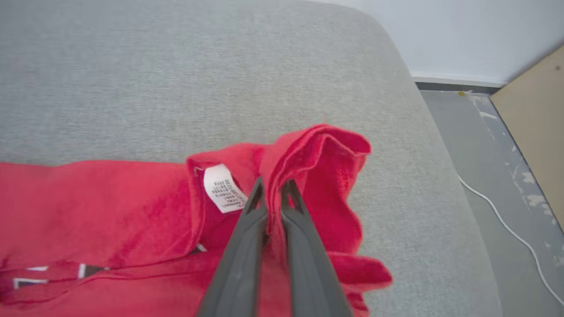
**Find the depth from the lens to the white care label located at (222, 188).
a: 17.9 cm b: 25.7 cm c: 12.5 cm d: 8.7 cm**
c

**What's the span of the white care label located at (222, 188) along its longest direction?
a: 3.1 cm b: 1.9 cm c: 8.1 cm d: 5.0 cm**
a

